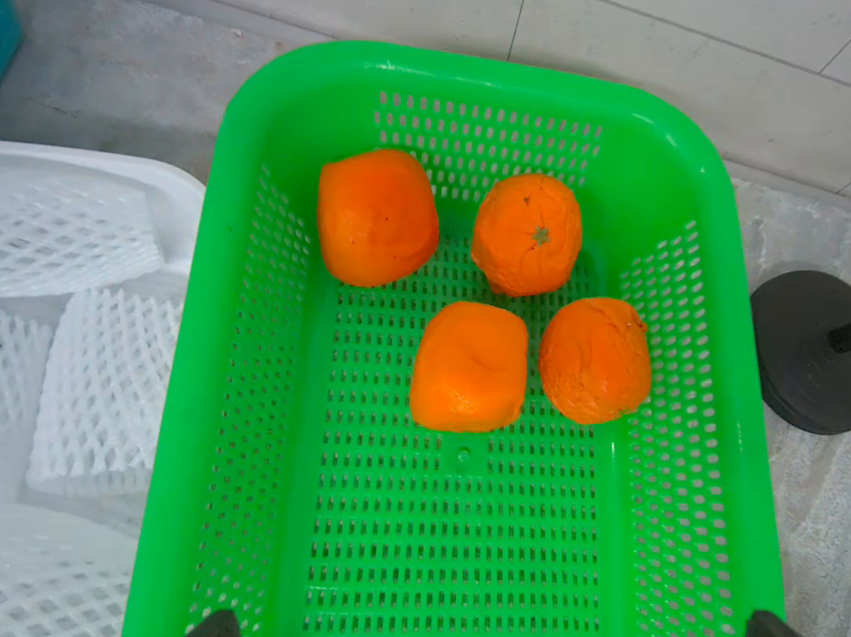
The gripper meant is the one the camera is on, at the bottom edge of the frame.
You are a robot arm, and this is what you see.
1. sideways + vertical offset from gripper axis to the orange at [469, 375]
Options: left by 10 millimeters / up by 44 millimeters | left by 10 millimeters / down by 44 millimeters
left by 10 millimeters / down by 44 millimeters
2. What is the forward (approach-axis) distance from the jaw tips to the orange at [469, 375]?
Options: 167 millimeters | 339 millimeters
167 millimeters
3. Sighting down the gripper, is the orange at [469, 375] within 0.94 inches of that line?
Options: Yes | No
No
